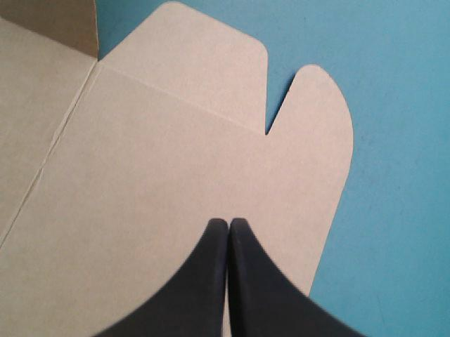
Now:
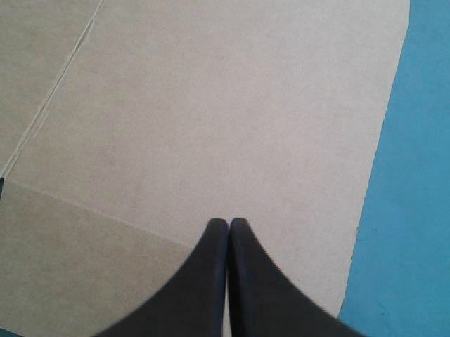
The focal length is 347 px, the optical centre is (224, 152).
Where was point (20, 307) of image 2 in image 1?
out of view
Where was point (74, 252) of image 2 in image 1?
out of view
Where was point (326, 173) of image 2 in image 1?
hidden
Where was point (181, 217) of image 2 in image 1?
out of view
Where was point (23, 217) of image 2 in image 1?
out of view
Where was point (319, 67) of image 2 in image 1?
[267, 216]
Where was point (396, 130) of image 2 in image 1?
[328, 277]
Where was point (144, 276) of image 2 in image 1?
out of view
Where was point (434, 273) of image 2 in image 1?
out of view
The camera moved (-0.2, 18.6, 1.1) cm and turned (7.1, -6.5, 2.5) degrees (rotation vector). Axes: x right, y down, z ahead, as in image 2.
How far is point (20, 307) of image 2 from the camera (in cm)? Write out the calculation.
Match in image 1: out of view, so can't triangulate
Depth ≈ 25.2 cm
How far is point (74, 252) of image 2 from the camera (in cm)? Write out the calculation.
Match in image 1: out of view, so can't triangulate
Depth ≈ 26.6 cm
